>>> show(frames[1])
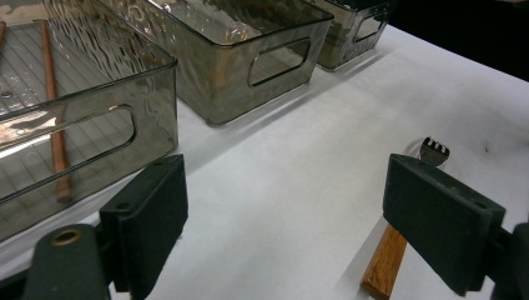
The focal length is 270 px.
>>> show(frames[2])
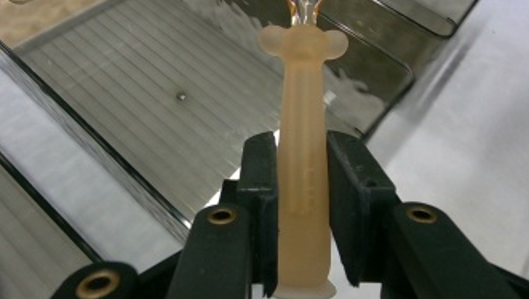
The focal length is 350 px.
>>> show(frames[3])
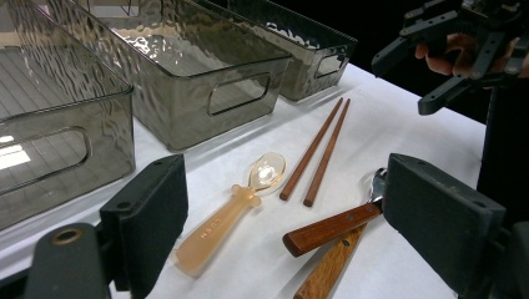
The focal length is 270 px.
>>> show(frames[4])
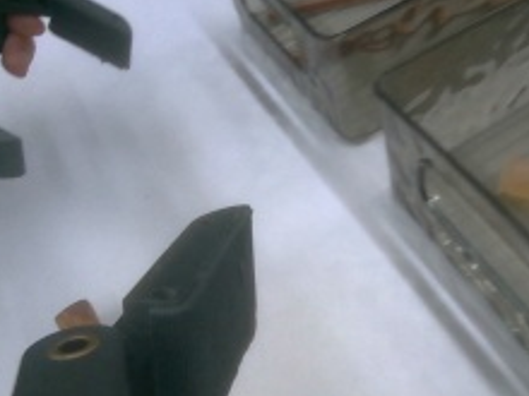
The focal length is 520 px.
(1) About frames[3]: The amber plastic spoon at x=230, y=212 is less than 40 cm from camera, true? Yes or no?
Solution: yes
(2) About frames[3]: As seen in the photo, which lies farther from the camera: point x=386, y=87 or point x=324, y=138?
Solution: point x=386, y=87
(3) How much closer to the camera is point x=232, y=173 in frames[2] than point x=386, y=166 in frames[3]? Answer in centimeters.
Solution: 7.6 cm
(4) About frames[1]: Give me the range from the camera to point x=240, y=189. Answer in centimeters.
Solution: 20.0 cm
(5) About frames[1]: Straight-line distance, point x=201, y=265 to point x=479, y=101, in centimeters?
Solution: 42.3 cm
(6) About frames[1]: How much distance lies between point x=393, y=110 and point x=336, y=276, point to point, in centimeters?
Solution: 22.0 cm
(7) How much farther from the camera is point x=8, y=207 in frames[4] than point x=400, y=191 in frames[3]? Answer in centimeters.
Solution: 25.2 cm
